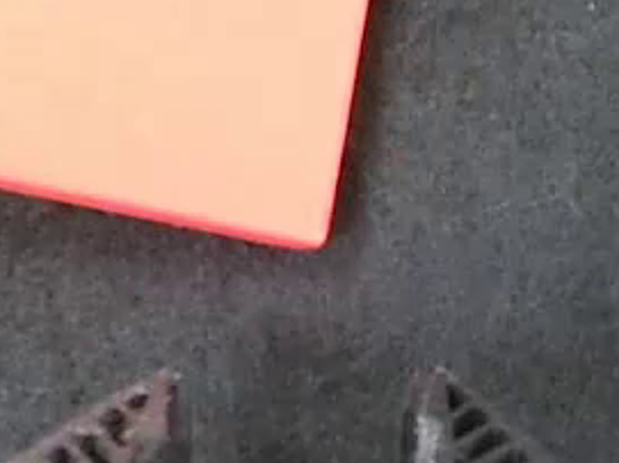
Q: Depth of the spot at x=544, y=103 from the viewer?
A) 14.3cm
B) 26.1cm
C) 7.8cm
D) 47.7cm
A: A
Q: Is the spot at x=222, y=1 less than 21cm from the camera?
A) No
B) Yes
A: B
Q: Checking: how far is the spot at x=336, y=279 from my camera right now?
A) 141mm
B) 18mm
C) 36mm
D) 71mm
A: A
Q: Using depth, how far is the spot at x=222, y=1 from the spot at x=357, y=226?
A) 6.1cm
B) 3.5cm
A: B
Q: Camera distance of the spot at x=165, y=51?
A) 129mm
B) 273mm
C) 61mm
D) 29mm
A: A
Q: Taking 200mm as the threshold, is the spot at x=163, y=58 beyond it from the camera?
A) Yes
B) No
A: B
